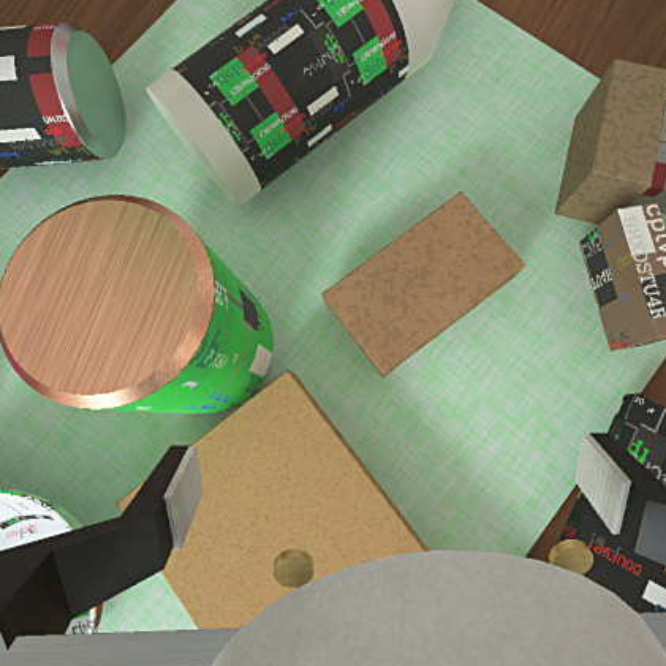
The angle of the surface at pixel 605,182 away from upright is 2°.
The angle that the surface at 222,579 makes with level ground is 0°.
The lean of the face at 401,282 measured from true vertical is 90°.
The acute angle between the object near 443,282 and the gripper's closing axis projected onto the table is 35°.
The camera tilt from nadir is 11°.
